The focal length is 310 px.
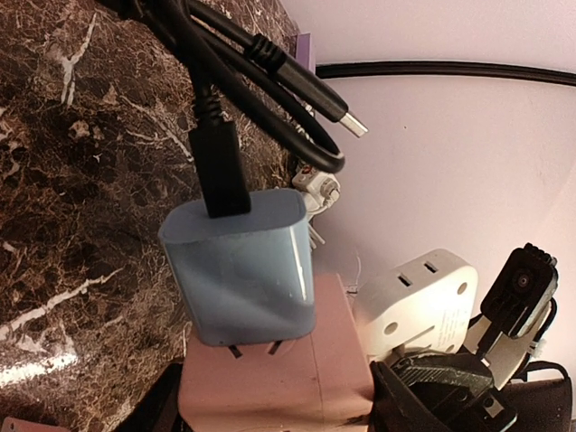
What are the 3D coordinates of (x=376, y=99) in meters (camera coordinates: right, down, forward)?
(0.241, -0.314, 0.779)

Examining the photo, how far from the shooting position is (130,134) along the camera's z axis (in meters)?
0.198

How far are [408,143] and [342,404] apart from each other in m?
0.776

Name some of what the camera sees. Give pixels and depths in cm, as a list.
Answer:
- socket (279, 370): 7.7 cm
- blue plug (241, 270): 7.5 cm

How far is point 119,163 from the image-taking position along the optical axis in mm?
190

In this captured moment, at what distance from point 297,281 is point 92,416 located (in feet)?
0.635

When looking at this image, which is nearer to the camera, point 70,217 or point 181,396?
point 181,396

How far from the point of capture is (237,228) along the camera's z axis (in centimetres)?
7.2

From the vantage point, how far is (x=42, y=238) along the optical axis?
133 millimetres

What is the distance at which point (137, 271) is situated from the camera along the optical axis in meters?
0.209

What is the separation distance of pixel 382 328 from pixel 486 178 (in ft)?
2.496

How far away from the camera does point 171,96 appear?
9.37 inches

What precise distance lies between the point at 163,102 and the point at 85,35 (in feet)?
0.297

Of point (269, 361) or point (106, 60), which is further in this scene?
point (106, 60)

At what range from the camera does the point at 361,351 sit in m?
0.082

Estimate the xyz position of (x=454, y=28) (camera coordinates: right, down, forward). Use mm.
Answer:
(382, -426, 548)

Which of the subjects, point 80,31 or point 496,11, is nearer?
point 80,31

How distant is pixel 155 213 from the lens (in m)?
0.230
